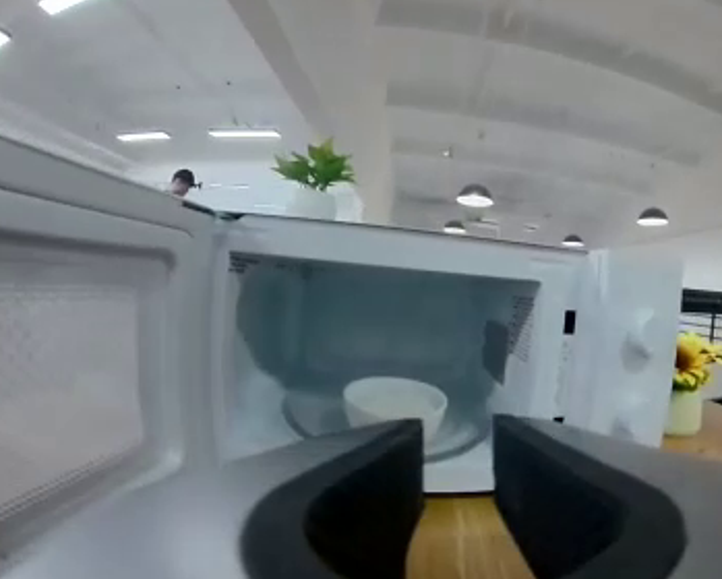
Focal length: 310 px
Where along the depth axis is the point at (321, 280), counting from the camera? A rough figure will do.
0.5 meters.

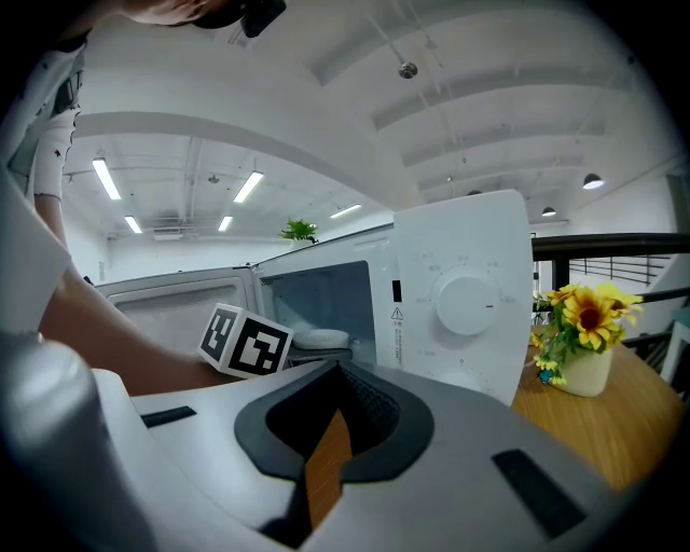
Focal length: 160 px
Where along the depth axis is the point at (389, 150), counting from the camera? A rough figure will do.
2.4 meters.

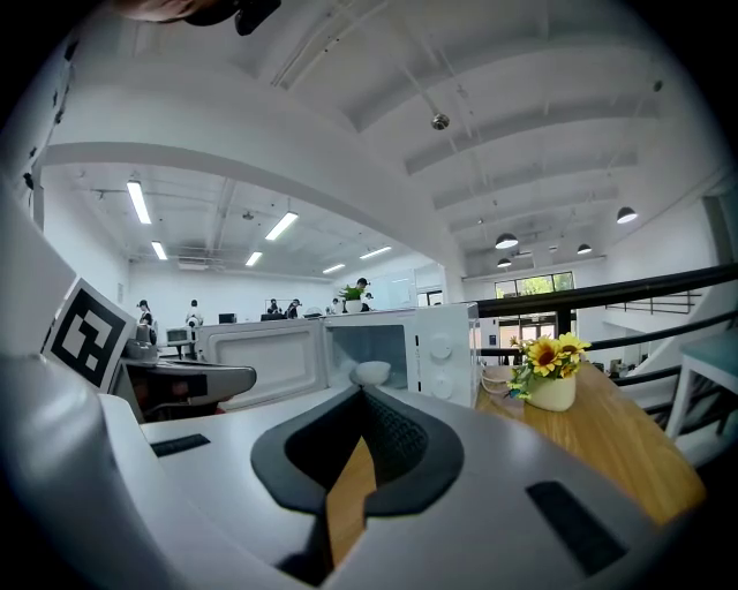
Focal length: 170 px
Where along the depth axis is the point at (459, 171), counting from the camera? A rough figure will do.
2.3 meters.

